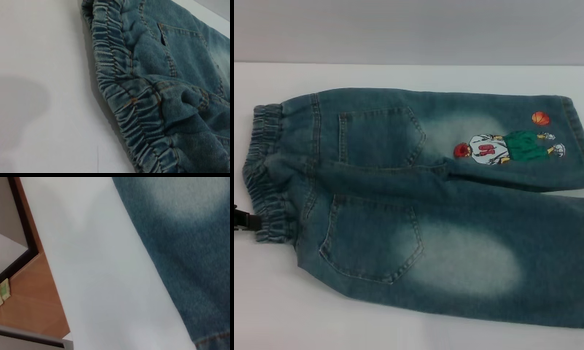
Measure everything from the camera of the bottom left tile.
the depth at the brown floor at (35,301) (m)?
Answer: Approximately 1.518 meters.
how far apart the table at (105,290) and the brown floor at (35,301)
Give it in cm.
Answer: Looks like 129.4 centimeters.
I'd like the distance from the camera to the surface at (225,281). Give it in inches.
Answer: The depth is 9.3 inches.
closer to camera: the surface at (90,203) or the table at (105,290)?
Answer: The table at (105,290) is closer to the camera.
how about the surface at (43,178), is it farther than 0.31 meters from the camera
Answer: Yep.
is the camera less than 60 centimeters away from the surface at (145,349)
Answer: Yep.
